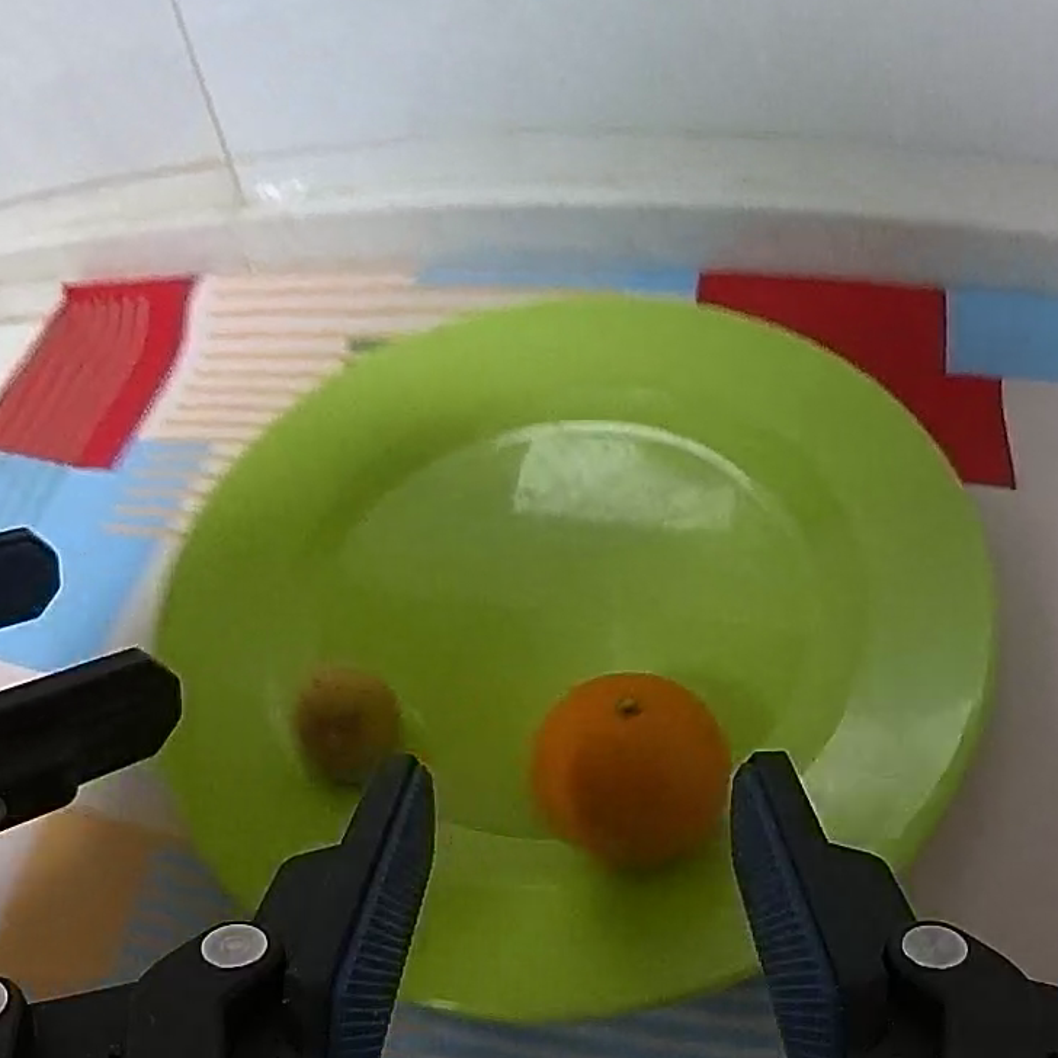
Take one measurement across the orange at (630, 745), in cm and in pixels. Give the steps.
Physical span ~ 4.0 cm
Opposite edges: (630, 673), (630, 868)
Span in pixels = 868 - 673 = 195 px
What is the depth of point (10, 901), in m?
0.195
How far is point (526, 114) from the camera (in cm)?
28.6
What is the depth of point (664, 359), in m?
0.275
